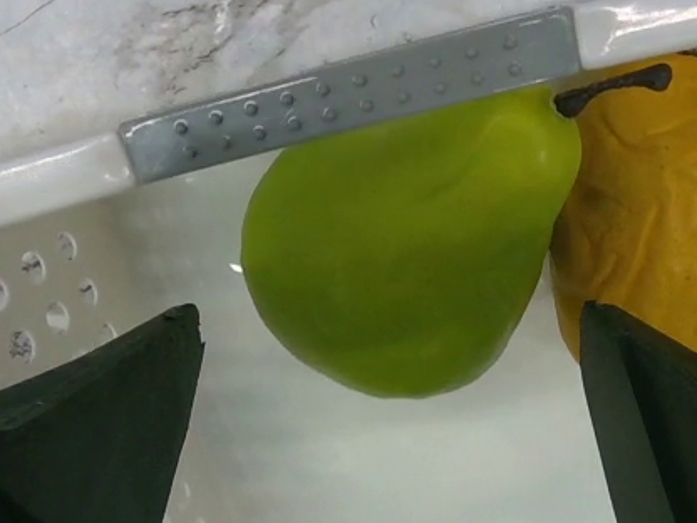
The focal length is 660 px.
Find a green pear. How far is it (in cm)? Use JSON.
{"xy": [397, 235], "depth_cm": 13.2}
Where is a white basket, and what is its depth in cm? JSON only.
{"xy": [334, 508], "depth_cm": 23.9}
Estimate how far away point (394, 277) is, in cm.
13.6
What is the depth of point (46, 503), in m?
0.09
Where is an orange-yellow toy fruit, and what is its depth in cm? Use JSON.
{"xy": [684, 227], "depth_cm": 14.3}
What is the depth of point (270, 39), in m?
0.19
